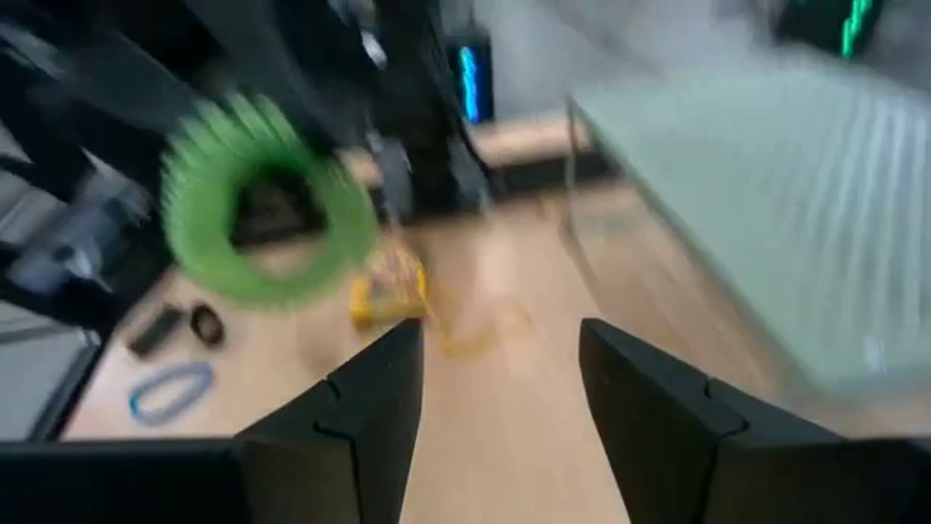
Question: What planar move lines the claw up with the green coil seen at (237,140), no forward motion?
a: right: 5 centimetres; up: 5 centimetres
b: left: 5 centimetres; up: 5 centimetres
c: right: 5 centimetres; down: 5 centimetres
d: left: 5 centimetres; down: 5 centimetres
Answer: b

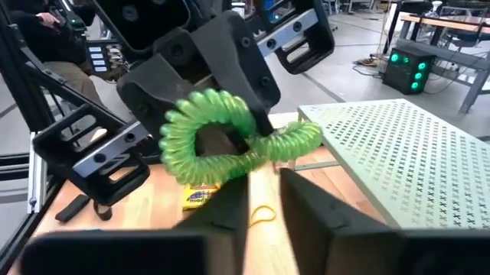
Question: What planar move lines the claw up with the green coil seen at (211,106), no forward motion?
a: right: 2 centimetres; up: 4 centimetres
b: right: 2 centimetres; down: 4 centimetres
c: left: 2 centimetres; up: 4 centimetres
d: left: 2 centimetres; down: 4 centimetres
Answer: c

